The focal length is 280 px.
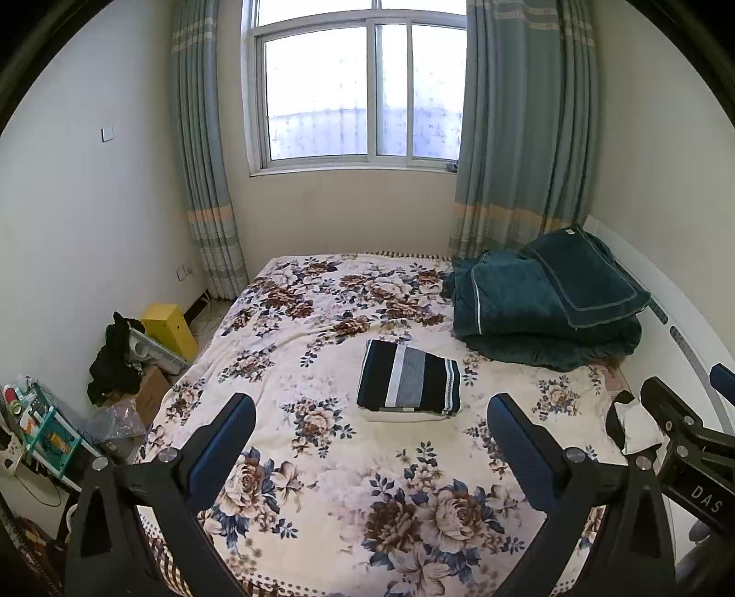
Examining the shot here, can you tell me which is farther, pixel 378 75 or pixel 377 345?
pixel 378 75

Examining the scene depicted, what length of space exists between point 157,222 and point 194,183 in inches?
14.57

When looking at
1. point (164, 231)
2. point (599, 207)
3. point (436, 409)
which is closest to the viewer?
point (436, 409)

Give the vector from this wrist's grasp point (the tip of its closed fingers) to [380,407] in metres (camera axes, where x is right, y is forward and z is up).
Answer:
(0.024, 0.616, -0.237)

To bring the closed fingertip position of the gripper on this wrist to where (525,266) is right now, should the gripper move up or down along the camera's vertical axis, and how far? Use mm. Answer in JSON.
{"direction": "up", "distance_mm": 216}

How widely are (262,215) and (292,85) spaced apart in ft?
3.115

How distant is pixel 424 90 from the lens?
127.7 centimetres

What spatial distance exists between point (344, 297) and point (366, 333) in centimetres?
25.0

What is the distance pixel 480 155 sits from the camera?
4.147ft

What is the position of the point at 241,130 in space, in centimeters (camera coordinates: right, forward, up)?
(-83.2, 136.9, 114.6)

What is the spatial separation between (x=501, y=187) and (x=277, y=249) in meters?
1.514

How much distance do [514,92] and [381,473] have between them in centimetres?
178.6

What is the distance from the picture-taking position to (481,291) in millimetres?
988

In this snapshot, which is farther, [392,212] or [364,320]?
[392,212]

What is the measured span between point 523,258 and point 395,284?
61.6 cm

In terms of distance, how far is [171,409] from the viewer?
751 millimetres

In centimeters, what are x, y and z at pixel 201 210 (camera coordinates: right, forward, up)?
(-118.9, 159.1, 69.7)

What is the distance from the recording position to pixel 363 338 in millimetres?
1055

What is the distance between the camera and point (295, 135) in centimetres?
157.0

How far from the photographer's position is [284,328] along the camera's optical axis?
109.4 centimetres

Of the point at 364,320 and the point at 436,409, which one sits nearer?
the point at 436,409

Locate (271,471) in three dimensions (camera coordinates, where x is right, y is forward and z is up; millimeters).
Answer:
(-274, 634, -442)

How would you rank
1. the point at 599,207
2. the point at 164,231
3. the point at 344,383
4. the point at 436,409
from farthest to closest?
the point at 164,231
the point at 599,207
the point at 344,383
the point at 436,409

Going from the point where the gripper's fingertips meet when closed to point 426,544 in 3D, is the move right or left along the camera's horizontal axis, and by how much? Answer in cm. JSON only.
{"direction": "right", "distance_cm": 12.9}

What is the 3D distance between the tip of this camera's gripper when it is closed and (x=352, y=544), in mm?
631

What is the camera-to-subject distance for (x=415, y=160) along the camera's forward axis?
5.021 feet

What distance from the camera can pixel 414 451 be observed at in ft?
2.291
